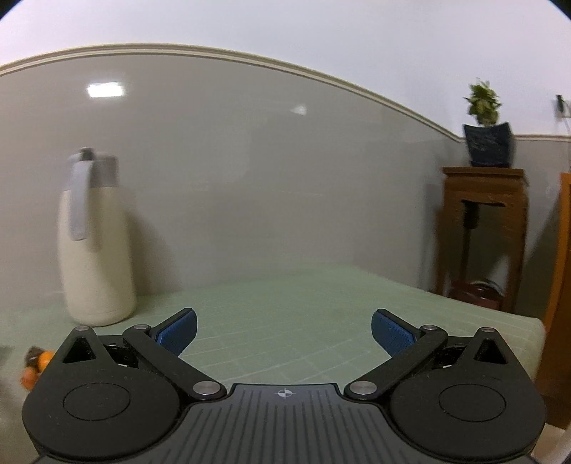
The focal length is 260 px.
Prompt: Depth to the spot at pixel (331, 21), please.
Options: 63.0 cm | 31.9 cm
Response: 63.0 cm

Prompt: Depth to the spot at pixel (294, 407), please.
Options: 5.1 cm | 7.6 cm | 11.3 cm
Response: 5.1 cm

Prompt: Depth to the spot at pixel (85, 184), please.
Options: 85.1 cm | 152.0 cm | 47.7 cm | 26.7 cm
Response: 26.7 cm

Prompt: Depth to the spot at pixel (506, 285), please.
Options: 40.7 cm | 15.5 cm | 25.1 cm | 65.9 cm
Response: 65.9 cm

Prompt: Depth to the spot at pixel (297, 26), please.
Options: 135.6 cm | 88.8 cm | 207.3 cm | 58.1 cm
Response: 58.1 cm

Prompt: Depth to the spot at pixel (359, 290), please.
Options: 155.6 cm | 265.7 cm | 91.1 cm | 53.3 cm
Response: 53.3 cm

